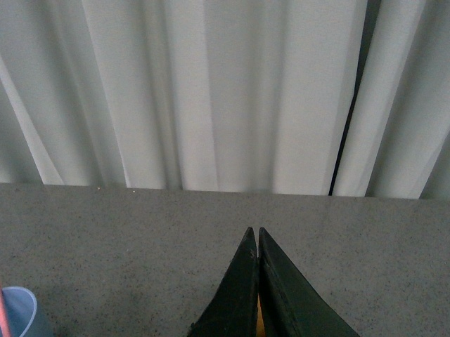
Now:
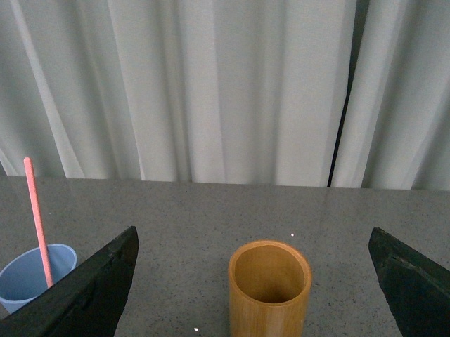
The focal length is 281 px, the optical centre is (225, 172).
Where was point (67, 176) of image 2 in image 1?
[45, 183]
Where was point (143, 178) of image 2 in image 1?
[128, 185]
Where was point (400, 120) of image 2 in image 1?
[411, 125]
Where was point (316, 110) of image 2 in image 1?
[320, 114]
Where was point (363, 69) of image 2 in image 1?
[373, 69]
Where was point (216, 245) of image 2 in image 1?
[208, 268]
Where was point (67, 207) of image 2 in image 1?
[42, 220]
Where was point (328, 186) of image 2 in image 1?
[329, 195]
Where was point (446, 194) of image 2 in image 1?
out of view
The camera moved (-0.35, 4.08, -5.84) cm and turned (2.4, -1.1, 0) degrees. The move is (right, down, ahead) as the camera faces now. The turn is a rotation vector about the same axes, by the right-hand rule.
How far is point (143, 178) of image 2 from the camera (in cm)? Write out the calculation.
Match in image 1: (128, 185)
Lens distortion: small
With the camera's turn undone = (128, 185) rotated by (-2.4, 1.1, 0) degrees = (134, 197)
Shift in y = 197 - 178 = 19 px
Pixels from centre = 197 - 172 = 25 px
Depth = (focal length * move down - pixels from centre * move ahead) / shift = (281 * 4.08 - 25 * (-5.84)) / 19 = (1146.48 - (-146)) / 19 = 1292.48 / 19 = 68.0 cm
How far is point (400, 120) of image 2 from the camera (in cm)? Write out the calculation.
Match in image 1: (411, 125)
Lens distortion: small
With the camera's turn undone = (411, 125) rotated by (-2.4, 1.1, 0) degrees = (418, 136)
Shift in x = 418 - 400 = 18 px
Pixels from centre = 418 - 225 = 193 px
Depth = (focal length * move right - pixels from centre * move ahead) / shift = (281 * (-0.35) - 193 * (-5.84)) / 18 = (-98.35 - (-1127.12)) / 18 = 1028.77 / 18 = 57.2 cm
